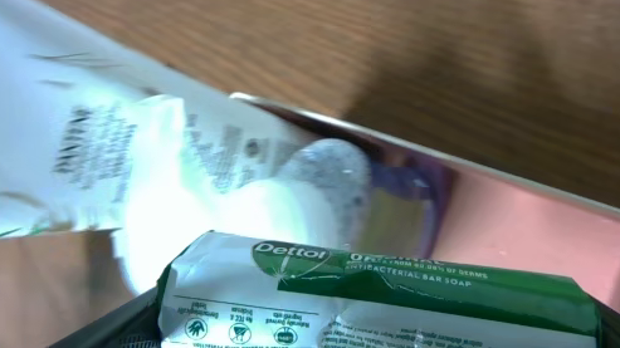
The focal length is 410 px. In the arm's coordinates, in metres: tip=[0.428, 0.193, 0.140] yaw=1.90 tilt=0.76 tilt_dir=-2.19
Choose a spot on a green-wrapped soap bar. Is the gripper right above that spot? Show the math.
Green-wrapped soap bar: at (384, 312)
Where the gripper would land: (366, 320)
Gap right in the image ≈ 0.014 m
Gap up in the image ≈ 0.006 m
Image right, in the arm's axes = (cos(yaw), sin(yaw)) = (cos(1.90), sin(1.90)) = (-0.323, 0.946)
Image up, in the arm's axes = (-sin(yaw), cos(yaw)) = (-0.946, -0.323)
Move = gap right × image right + gap up × image up = 0.014 × (-0.323, 0.946) + 0.006 × (-0.946, -0.323) = (-0.010, 0.011) m
Target = tip + move = (0.428, 0.193) + (-0.010, 0.011) = (0.418, 0.204) m
Length of the move = √((-0.010)² + 0.011²) = 0.015 m
Lined up (within 0.02 m)? 0.015 < 0.02, so yes
